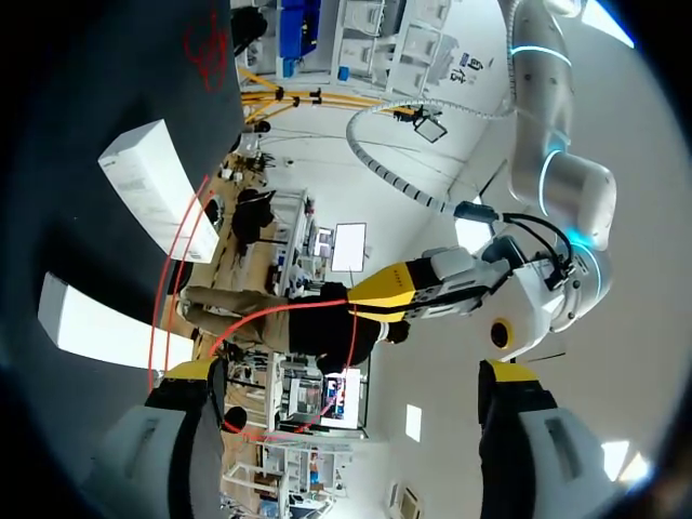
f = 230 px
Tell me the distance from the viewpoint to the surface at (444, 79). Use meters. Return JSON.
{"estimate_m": 1.55}
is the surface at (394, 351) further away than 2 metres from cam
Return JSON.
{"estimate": true}
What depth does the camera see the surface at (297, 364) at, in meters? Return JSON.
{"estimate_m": 1.86}
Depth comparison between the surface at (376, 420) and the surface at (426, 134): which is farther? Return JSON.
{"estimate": "surface at (376, 420)"}
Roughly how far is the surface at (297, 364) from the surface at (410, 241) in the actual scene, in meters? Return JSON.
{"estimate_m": 3.34}
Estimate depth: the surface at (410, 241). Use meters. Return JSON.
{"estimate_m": 4.42}
